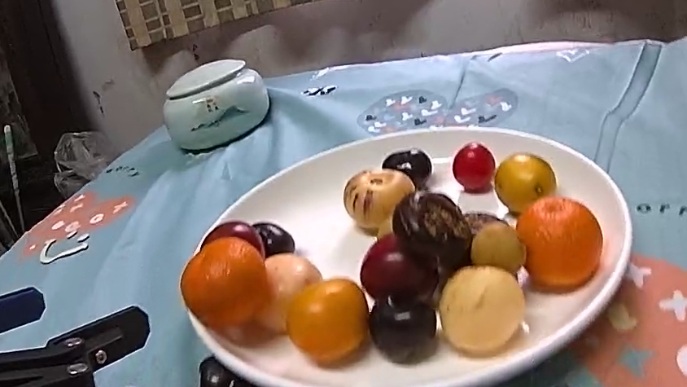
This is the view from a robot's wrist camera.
To increase the gap between the dark glossy plum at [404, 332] and the small dark fruit at [277, 239] by moving only the dark glossy plum, do I sweep it right or left in the image?
Answer: Right.
Looking at this photo, which side of the small dark fruit at [277, 239] holds the dark glossy plum, right or left?
Answer: Right.
If you slide a card upward over the picture from the bottom, which of the small dark fruit at [277, 239] or the dark glossy plum disappears sooner?
Answer: The dark glossy plum.
If objects in the photo were listed from top to bottom, which of the dark glossy plum or the small dark fruit at [277, 239] would come later?
Answer: The dark glossy plum.
